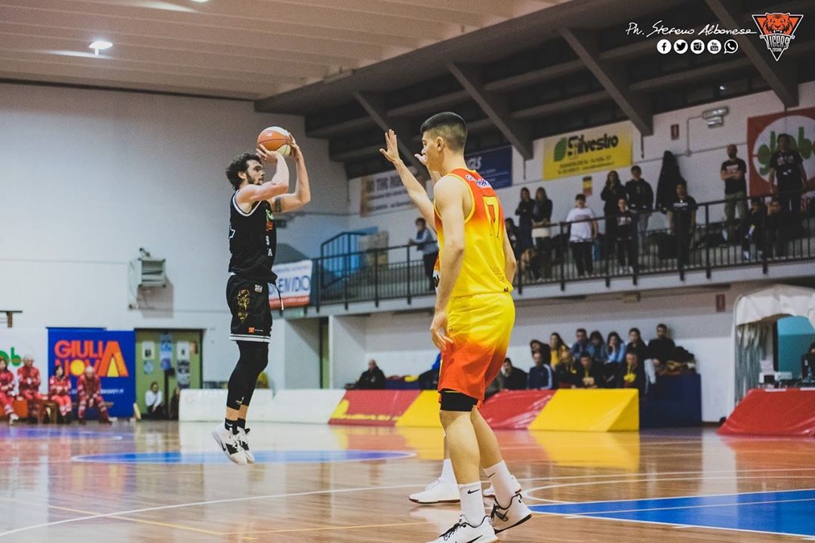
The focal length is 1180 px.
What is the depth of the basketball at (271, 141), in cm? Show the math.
Opposite edges: (257, 136), (291, 149)
Physical size ~ 26.5 cm
Size in pixels = sqrt((291 - 257)**2 + (149 - 136)**2) = 36 px
Distance = focal length * physical size / size in pixels = 1180 * 26.5 / 36 = 868.6 cm
